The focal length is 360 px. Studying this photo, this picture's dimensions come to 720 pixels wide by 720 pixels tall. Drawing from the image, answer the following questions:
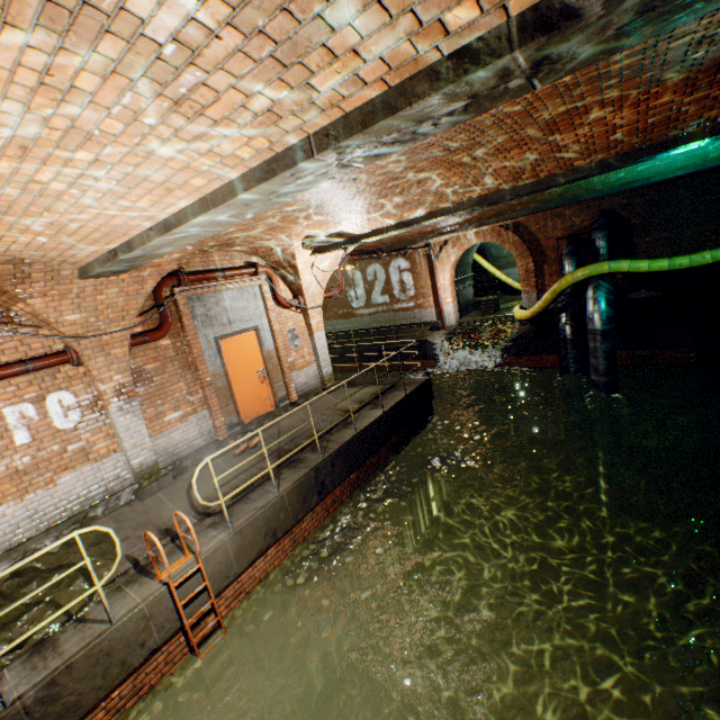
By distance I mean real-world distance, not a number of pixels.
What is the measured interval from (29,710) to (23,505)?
2.81 metres

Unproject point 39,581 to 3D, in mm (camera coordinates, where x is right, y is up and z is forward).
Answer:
(-4529, -3128, 5094)

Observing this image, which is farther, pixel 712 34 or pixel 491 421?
pixel 491 421

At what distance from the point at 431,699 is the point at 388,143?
32.2 ft

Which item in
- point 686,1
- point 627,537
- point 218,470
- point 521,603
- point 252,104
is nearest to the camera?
point 686,1

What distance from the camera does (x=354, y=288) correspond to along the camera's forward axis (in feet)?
67.9

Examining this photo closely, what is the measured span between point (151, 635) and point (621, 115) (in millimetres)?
8789

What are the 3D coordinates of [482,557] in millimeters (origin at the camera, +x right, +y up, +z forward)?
(3558, -5754, 10492)

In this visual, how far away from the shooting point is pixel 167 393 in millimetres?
7266

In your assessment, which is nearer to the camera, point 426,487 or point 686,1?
point 686,1

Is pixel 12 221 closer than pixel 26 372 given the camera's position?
Yes

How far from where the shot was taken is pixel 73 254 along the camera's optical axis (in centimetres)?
451

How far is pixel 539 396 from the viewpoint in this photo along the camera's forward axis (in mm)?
14391

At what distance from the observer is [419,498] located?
35.5ft

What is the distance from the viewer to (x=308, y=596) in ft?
23.3

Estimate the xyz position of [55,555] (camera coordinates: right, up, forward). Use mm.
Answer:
(-4646, -2980, 5496)

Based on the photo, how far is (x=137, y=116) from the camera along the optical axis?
2072 mm

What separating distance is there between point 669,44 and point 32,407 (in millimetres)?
8748

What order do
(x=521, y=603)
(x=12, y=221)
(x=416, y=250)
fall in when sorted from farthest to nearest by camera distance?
(x=416, y=250)
(x=521, y=603)
(x=12, y=221)

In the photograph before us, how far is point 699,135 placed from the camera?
4754mm

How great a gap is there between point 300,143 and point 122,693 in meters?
6.55

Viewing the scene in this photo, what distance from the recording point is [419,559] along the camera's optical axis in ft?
33.6

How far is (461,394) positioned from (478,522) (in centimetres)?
619
